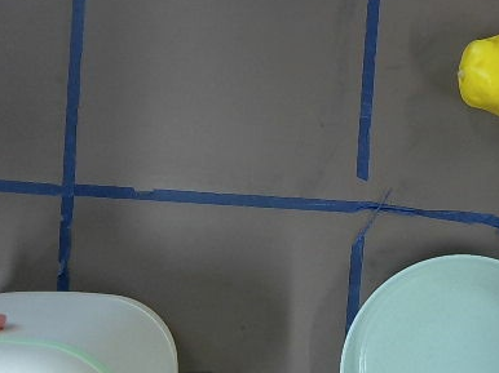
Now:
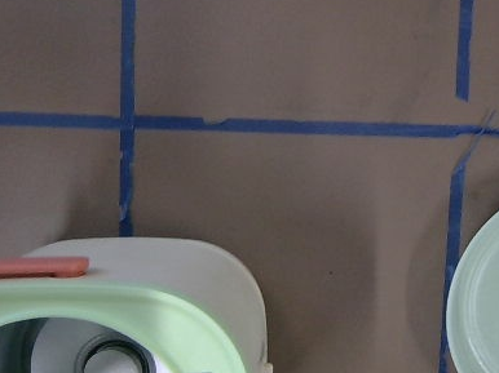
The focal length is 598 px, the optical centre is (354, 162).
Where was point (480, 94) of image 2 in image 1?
[378, 175]
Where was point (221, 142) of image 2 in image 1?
[150, 210]
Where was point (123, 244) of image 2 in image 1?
[49, 299]
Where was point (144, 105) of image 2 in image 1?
[83, 175]
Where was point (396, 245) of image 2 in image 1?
[301, 306]
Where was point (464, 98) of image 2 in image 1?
[364, 178]
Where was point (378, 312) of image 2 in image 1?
[283, 366]
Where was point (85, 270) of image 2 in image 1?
[3, 326]
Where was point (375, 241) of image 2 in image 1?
[283, 302]
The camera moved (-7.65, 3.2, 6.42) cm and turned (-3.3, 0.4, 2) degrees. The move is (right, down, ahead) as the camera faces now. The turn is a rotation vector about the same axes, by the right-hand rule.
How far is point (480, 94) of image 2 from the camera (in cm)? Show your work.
Match in image 1: (378, 175)
Lens distortion: small
With the camera's turn undone = (378, 175) rotated by (3.3, -0.4, -2) degrees = (374, 140)
Shift in x = 374 - 480 = -106 px
Pixels from centre = 374 - 354 = 20 px
Depth = (focal length × move right - pixels from centre × move ahead) / shift = (598 × (-7.65) - 20 × 6.42) / (-106) = (-4574.7 - 128.4) / (-106) = -4703.1 / (-106) = 44.4 cm
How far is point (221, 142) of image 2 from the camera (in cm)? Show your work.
Match in image 1: (150, 210)
Lens distortion: small
With the camera's turn undone = (150, 210) rotated by (3.3, -0.4, -2) degrees = (147, 183)
Shift in x = 147 - 221 = -74 px
Pixels from centre = 147 - 354 = -207 px
Depth = (focal length × move right - pixels from centre × move ahead) / shift = (598 × (-7.65) - (-207) × 6.42) / (-74) = (-4574.7 - (-1328.94)) / (-74) = -3245.76 / (-74) = 43.9 cm
